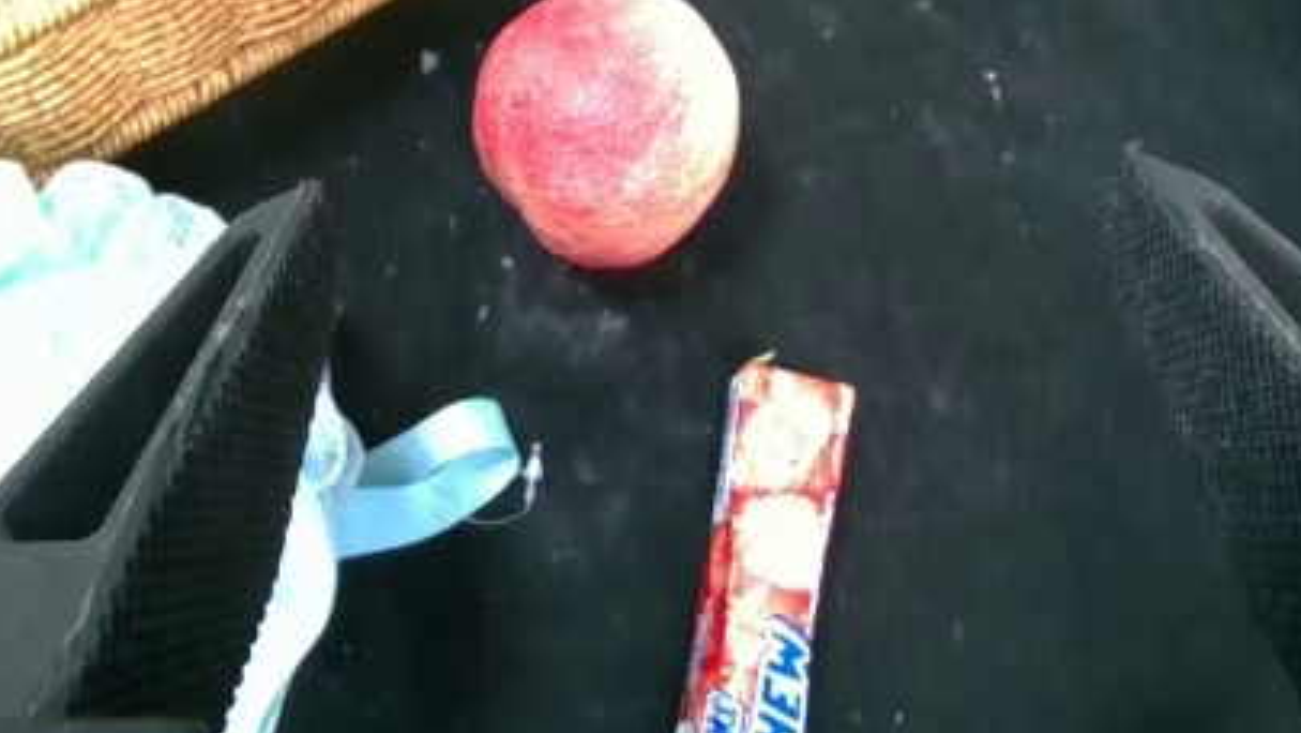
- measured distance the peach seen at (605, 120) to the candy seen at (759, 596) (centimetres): 11.6
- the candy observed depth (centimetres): 24.3
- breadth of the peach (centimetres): 6.4
